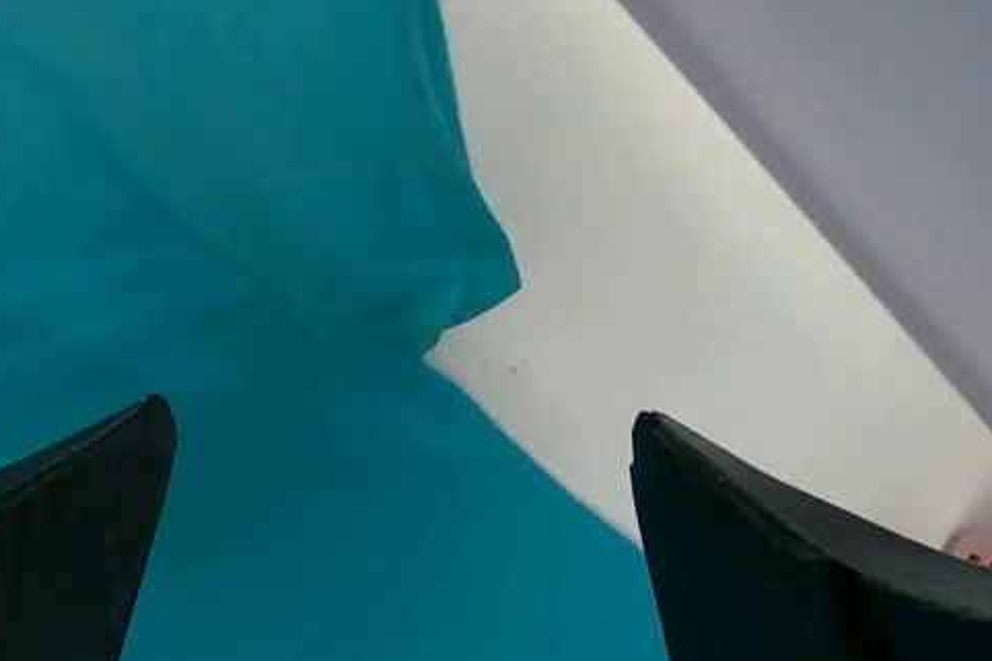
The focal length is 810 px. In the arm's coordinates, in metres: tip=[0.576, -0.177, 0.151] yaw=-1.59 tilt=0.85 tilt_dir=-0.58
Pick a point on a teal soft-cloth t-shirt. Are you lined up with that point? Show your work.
Teal soft-cloth t-shirt: at (112, 180)
Where the gripper would land, going straight down: (197, 314)
Error right in the image ≈ -0.024 m
Error up in the image ≈ 0.044 m
Image right, in the arm's axes = (cos(yaw), sin(yaw)) = (cos(-1.59), sin(-1.59)) = (-0.019, -1.000)
Image up, in the arm's axes = (-sin(yaw), cos(yaw)) = (1.000, -0.019)
Move = error right × image right + error up × image up = -0.024 × (-0.019, -1.000) + 0.044 × (1.000, -0.019) = (0.044, 0.023) m
Target = tip + move = (0.576, -0.177) + (0.044, 0.023) = (0.620, -0.154) m
Length of the move = √(0.044² + 0.023²) = 0.050 m
Lined up (within 0.02 m)? 0.050 ≥ 0.02, so no
